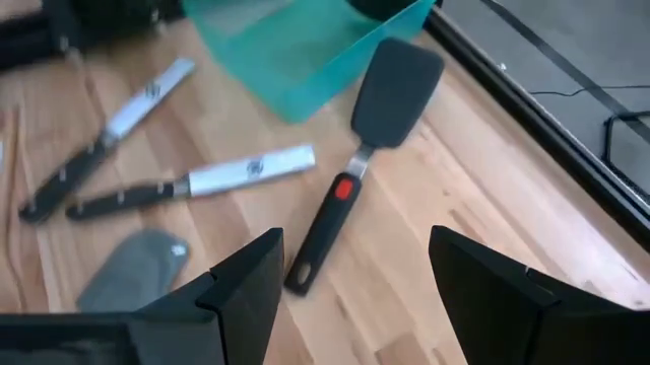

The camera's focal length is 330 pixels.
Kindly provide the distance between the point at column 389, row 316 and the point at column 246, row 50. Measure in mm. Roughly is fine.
356
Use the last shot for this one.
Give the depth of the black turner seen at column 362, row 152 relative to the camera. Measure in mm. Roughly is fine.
349
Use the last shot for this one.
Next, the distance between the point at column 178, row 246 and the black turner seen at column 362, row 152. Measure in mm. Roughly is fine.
201
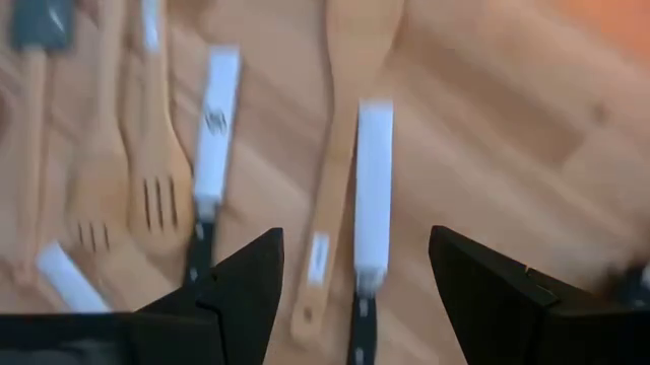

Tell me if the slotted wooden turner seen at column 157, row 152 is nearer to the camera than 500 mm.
Yes.
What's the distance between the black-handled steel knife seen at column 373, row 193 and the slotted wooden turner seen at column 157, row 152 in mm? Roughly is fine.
184
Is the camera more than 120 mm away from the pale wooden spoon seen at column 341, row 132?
Yes.
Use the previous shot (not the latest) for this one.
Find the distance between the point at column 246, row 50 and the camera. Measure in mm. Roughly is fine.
422
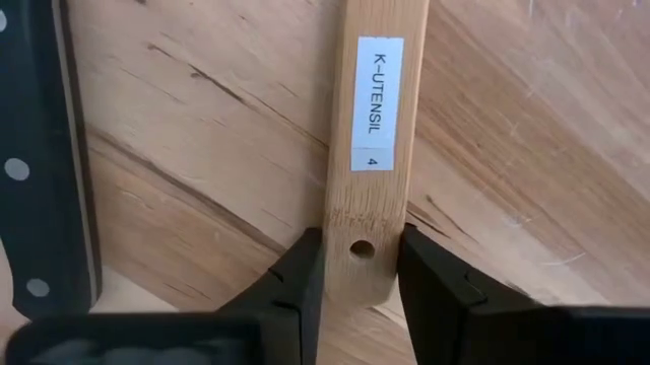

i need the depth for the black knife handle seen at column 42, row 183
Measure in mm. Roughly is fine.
86
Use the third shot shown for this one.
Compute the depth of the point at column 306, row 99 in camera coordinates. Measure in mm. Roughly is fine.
94
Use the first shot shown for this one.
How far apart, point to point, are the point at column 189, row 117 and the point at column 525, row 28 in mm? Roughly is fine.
1967
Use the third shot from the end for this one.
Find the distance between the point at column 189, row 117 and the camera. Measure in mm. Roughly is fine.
372
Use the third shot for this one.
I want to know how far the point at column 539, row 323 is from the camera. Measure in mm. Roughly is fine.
41
